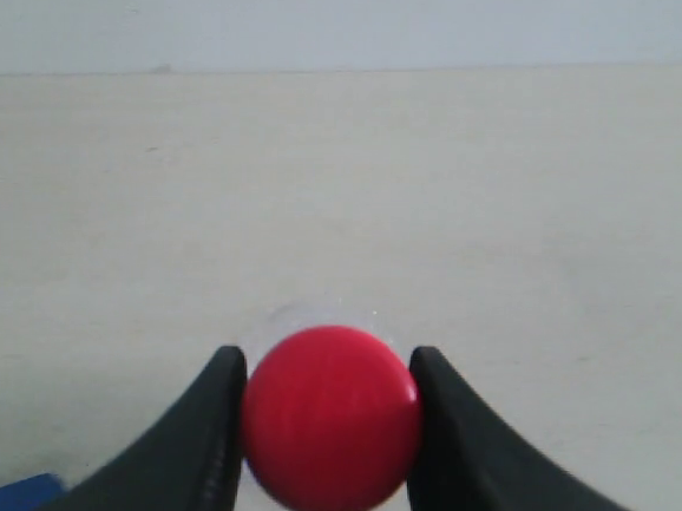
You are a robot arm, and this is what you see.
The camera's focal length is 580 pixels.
- How far from the camera would you say the surface at (646, 286) is?
- 42.8 cm
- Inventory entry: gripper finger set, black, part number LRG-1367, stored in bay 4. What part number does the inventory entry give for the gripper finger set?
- LRG-1367
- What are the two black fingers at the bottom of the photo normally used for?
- gripping and holding objects
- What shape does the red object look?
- round
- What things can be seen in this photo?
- a red round object, two black gripper fingers, part of a blue object, a pale surface
- depth from camera for the point at (4, 504)
- 30.7 cm
